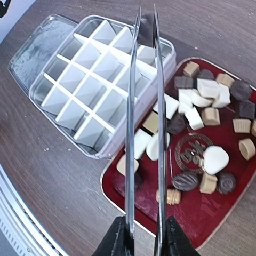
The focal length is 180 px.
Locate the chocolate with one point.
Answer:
[210, 116]

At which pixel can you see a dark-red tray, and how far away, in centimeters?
(219, 214), 19.6 centimeters

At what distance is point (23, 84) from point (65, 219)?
0.993 feet

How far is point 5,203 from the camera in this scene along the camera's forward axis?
31.8cm

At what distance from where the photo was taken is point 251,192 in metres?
0.193

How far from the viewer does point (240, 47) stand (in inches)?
9.29

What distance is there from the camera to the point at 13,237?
0.294 m

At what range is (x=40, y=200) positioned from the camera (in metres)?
0.291

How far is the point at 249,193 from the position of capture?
193 millimetres

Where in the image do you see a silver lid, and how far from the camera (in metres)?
(39,48), 0.378 metres

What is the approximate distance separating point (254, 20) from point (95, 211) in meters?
0.433

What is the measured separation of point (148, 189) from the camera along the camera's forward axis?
0.777 feet

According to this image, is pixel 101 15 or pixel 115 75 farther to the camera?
pixel 101 15

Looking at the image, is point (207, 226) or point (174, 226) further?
point (207, 226)

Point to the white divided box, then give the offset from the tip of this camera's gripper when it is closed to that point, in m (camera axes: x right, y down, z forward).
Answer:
(97,74), offset (-0.052, -0.127, 0.149)

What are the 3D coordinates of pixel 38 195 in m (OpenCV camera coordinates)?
(-0.168, 0.124, 0.294)

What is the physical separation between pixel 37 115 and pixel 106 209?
221 mm

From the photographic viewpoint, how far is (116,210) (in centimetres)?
24.6

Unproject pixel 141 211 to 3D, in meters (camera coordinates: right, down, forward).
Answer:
(0.017, 0.116, 0.233)

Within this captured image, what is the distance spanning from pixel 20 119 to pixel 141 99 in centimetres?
28.1

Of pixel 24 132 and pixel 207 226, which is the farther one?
pixel 24 132
